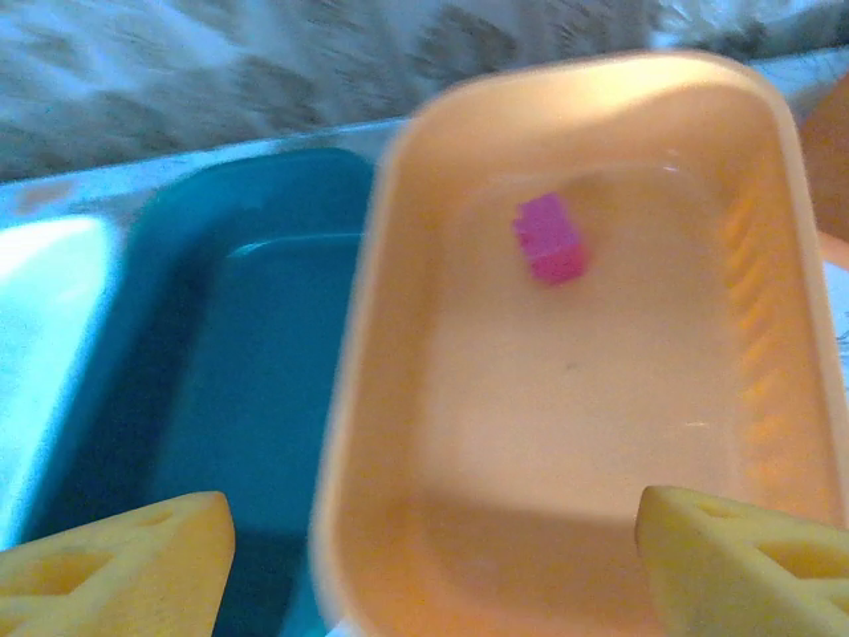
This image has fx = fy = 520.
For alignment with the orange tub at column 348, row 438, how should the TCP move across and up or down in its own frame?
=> left 3.1 centimetres, then down 5.2 centimetres
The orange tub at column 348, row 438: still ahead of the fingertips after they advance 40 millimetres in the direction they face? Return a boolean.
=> true
